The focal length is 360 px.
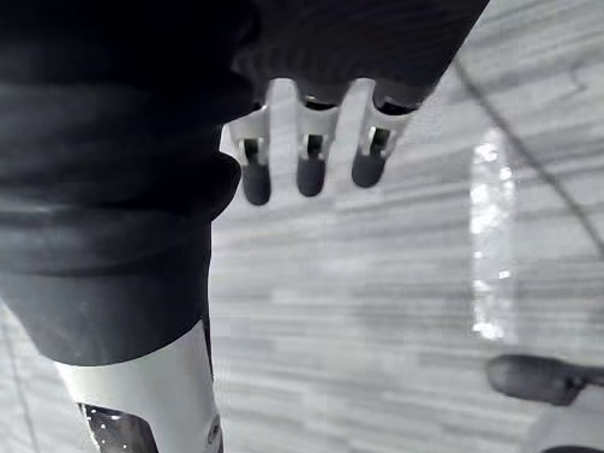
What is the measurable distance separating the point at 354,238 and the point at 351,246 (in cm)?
1.8

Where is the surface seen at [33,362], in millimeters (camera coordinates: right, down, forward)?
(-1132, 573, 1546)

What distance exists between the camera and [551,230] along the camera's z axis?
494mm

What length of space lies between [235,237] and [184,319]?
2.551 feet

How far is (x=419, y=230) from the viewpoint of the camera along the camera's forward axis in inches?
23.43

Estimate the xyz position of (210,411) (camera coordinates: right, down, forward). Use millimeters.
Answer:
(-23, 47, 90)

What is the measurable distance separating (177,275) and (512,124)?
57.9 cm

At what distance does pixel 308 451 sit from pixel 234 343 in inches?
11.13

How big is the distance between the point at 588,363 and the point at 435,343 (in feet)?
0.67

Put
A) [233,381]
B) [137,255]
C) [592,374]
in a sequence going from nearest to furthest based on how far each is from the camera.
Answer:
[137,255]
[592,374]
[233,381]

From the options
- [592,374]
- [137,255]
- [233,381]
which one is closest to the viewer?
[137,255]

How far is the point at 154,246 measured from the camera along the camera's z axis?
6.3 centimetres

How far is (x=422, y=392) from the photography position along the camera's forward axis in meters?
0.59

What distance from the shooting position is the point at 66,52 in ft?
0.15

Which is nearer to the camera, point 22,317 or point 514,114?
point 22,317

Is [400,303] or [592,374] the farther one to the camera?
[400,303]

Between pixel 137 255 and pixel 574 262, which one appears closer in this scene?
pixel 137 255

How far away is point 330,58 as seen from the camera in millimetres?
84

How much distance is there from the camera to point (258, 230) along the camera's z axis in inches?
31.58

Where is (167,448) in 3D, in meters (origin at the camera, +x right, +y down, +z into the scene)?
(-0.031, 0.050, 0.081)

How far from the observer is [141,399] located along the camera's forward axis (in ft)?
0.24

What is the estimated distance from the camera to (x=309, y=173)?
186 millimetres

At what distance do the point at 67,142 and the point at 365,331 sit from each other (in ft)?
2.13
